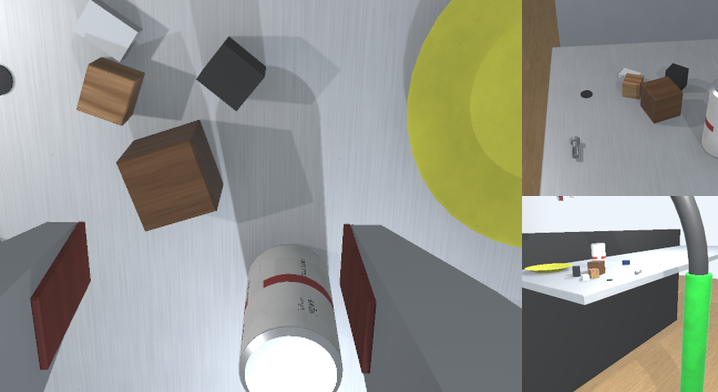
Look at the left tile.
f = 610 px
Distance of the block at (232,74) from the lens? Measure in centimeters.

40.0 cm.

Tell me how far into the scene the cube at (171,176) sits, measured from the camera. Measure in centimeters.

41.3 cm.

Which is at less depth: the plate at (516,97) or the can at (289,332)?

The can.

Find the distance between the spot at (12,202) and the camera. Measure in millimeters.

483 mm.

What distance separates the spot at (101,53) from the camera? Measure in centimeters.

43.7 cm.

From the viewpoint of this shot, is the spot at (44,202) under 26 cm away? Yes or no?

No.

